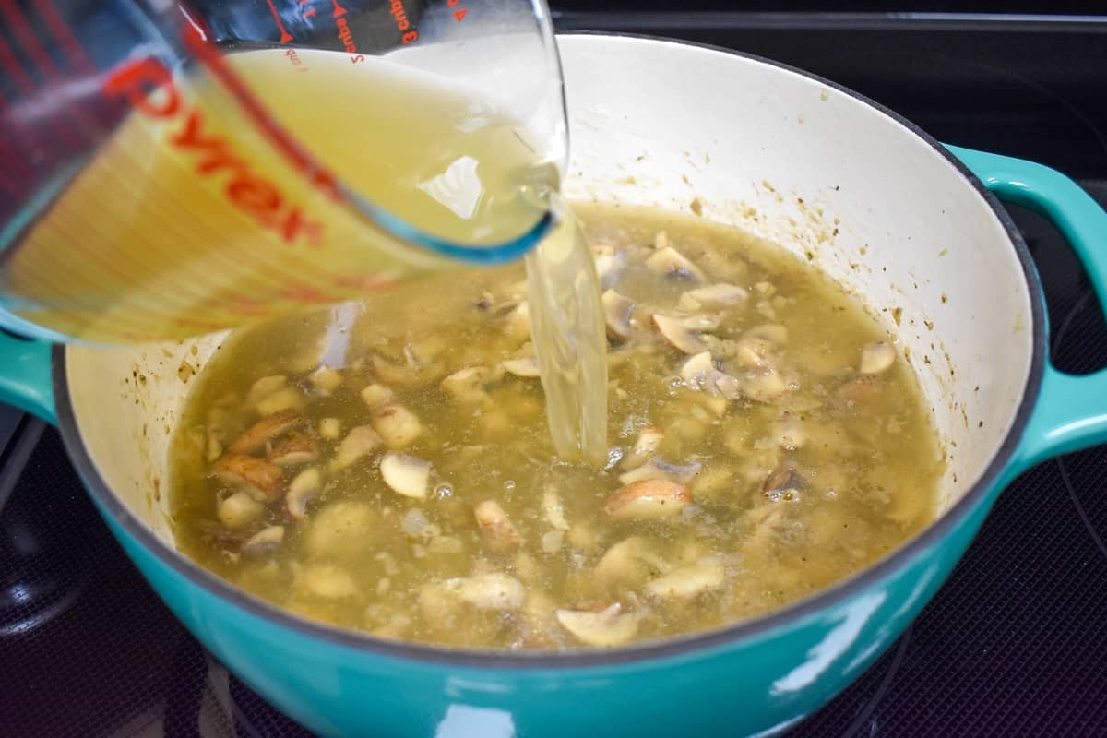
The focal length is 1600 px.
**Question:** What depth would a depth sensor at the camera report for the mushroom slice at pixel (648, 500) (centimetres)? Number only.
**Answer:** 54.8

**Question:** Check whether point (177, 308) lies at a greater depth than point (868, 267).
**Answer:** no

**Question:** farther from camera: the pot rim at pixel (643, 648) or point (379, 502)?
**Answer:** point (379, 502)

**Question:** What is the distance between the camera and point (41, 37) (centimetres)? Number only.
**Answer:** 41.6

**Question:** What's the 3D distance the mushroom slice at pixel (648, 500) to the pot rim at pixel (643, 648) (centimetres)? Number only.
**Answer:** 14.6

**Question:** How far apart, point to point, are point (379, 502) and point (868, 267) (centimetres)? Number only.
**Answer:** 22.3

**Question:** Could you work out the distance between point (41, 37) and point (177, 308) (centimetres)? Number only.
**Answer:** 8.5

